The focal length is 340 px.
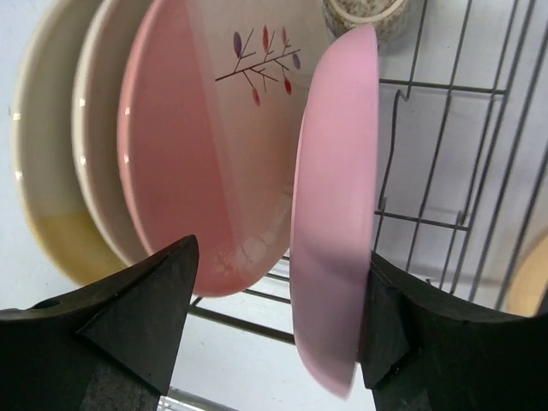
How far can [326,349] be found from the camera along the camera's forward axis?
11.6 centimetres

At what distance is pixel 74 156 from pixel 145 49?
58 mm

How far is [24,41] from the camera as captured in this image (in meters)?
0.382

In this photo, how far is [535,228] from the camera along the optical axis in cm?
28.0

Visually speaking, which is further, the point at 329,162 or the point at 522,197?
the point at 522,197

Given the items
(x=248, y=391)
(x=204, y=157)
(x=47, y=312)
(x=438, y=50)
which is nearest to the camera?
(x=47, y=312)

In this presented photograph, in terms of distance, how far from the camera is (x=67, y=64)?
0.454 feet

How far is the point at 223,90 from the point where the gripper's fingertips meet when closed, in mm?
84

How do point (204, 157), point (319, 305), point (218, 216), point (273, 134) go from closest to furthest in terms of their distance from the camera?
point (319, 305) → point (204, 157) → point (218, 216) → point (273, 134)

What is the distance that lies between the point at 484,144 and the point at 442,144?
1.28 inches

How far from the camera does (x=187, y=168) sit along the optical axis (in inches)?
6.40

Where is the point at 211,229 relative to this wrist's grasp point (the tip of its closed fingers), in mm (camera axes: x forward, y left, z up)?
(39, 33, 4)

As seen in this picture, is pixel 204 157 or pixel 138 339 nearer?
pixel 138 339

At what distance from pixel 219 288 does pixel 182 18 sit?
5.66 inches

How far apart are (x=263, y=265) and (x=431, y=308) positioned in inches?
7.06

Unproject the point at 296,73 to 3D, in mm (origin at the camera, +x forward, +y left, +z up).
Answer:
(231, -11, 90)

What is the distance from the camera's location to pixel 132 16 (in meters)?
0.136

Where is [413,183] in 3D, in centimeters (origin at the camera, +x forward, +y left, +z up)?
(29.8, -11.7, 1.8)

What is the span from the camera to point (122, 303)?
0.081 m

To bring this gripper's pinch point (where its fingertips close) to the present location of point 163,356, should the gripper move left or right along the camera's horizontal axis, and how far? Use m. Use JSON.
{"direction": "left", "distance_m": 0.033}

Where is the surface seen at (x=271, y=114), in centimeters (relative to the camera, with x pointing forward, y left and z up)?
(21.5, 0.6, 5.7)

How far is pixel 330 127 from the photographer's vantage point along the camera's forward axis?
10.9 cm

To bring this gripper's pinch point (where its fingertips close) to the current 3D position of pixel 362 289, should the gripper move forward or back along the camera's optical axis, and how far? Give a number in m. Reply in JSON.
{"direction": "back", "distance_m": 0.043}

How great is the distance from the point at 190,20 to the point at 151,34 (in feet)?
0.072

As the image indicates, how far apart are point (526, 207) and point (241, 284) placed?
9.60 inches

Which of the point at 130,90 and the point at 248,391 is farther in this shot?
the point at 248,391

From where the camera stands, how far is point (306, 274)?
0.366 ft
